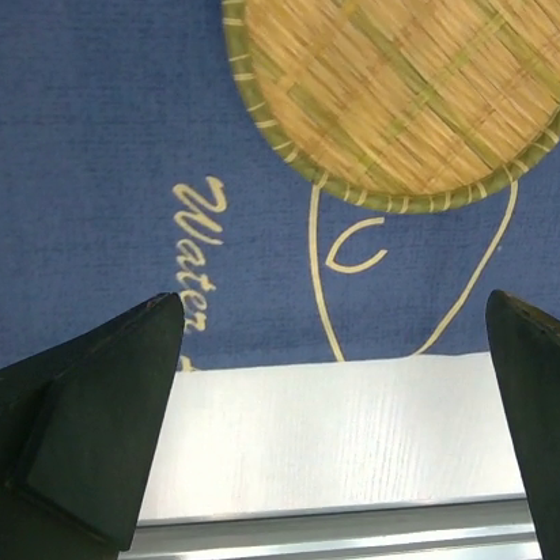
- forward distance from the gripper tips along the gripper's axis to the cloth @ [82, 169]: 10.1 cm.
- lateral gap from the gripper to the cloth @ [82, 169]: Left: 11.8 cm.
